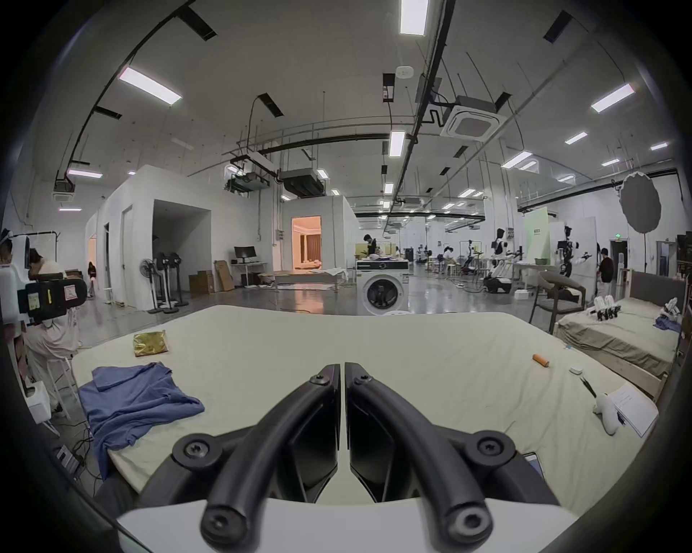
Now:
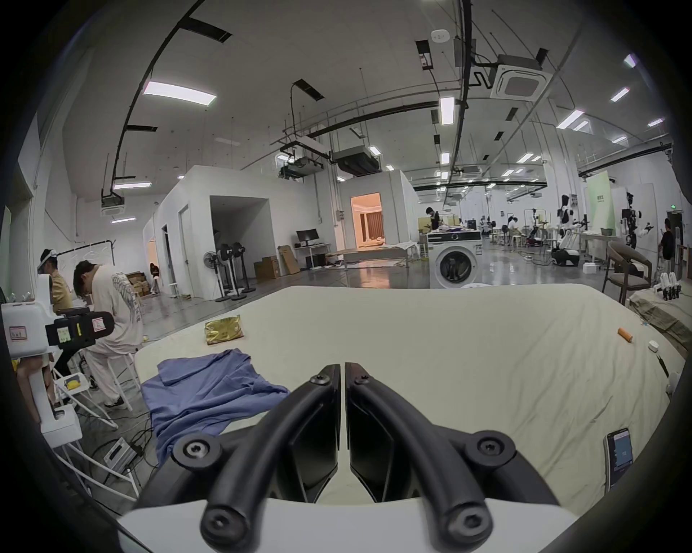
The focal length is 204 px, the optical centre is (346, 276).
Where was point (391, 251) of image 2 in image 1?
[321, 276]
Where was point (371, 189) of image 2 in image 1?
[313, 212]
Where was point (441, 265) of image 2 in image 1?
[369, 291]
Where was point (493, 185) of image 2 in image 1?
[433, 216]
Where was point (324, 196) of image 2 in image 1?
[266, 214]
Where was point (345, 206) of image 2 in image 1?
[285, 226]
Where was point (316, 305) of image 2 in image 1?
[237, 326]
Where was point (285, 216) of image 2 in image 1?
[225, 231]
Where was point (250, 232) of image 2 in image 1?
[189, 243]
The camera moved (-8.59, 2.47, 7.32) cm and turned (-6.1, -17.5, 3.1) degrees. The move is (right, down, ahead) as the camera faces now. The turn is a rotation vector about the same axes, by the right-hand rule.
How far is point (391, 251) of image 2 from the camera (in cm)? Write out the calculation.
Match in image 1: (321, 276)
Lens distortion: small
Without the rotation = (321, 276) rotated by (6.1, 17.5, -3.1) degrees = (383, 254)
Disparity in x = 383 - 391 = -8 px, too small to triangulate
Depth by eye ≈ 210.6 cm
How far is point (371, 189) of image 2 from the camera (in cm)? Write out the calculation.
Match in image 1: (313, 212)
Lens distortion: small
Without the rotation = (313, 212) rotated by (6.1, 17.5, -3.1) degrees = (372, 188)
Disparity in x = 372 - 371 = 1 px, too small to triangulate
Depth by eye ≈ 685.0 cm
